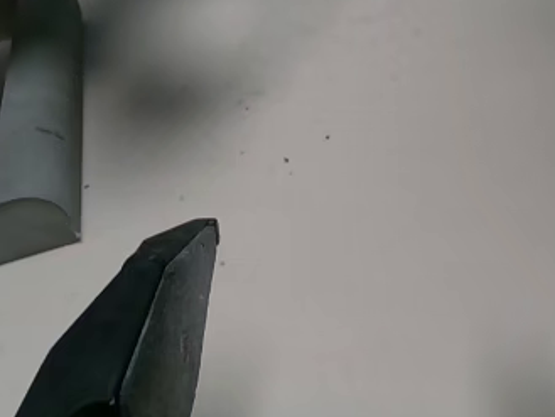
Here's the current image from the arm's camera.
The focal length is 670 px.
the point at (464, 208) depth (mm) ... 206
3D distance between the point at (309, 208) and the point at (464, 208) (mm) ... 51
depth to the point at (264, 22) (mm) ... 302
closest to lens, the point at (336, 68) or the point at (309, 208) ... point at (309, 208)
